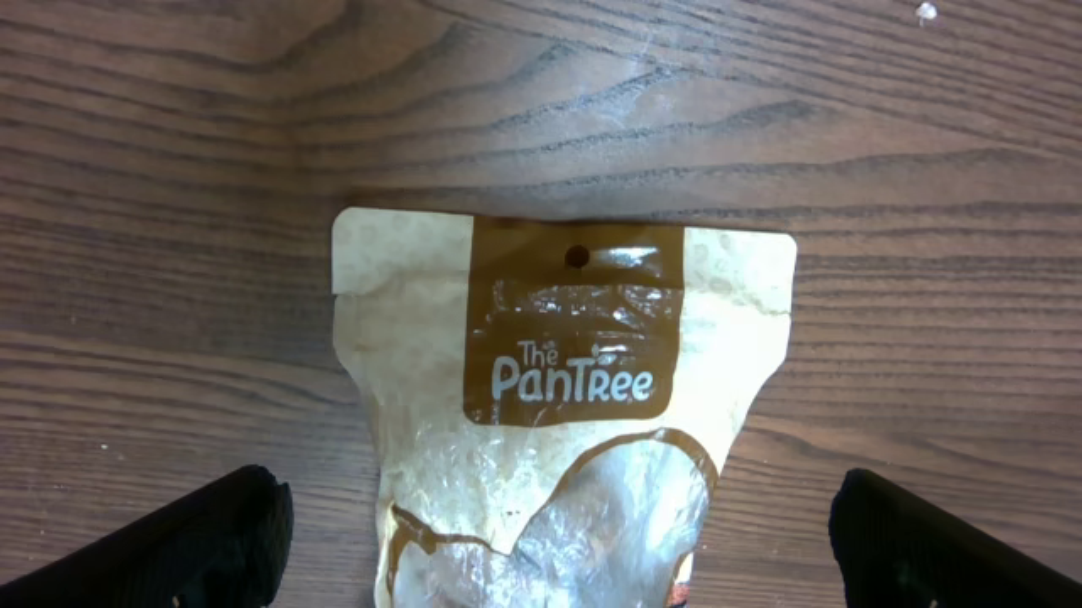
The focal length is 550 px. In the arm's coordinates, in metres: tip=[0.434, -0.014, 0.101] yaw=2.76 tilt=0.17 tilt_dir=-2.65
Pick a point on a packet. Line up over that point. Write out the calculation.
Packet: pixel (562, 348)
Going straight down, the gripper lands at: (512, 330)
Gap right in the picture: about 0.016 m
Gap up in the picture: about -0.007 m
Picture right, in the arm's axes = (cos(yaw), sin(yaw)) = (cos(2.76), sin(2.76)) = (-0.928, 0.372)
Picture up, in the arm's axes = (-sin(yaw), cos(yaw)) = (-0.372, -0.928)
Move = gap right * picture right + gap up * picture up = 0.016 * (-0.928, 0.372) + (-0.007) * (-0.372, -0.928) = (-0.012, 0.012) m
Goal = tip + move = (0.434, -0.014) + (-0.012, 0.012) = (0.422, -0.002) m
Length of the move = sqrt((-0.012)^2 + 0.012^2) = 0.017 m
Lined up before moving (within 0.02 m)? 0.017 < 0.02, so yes
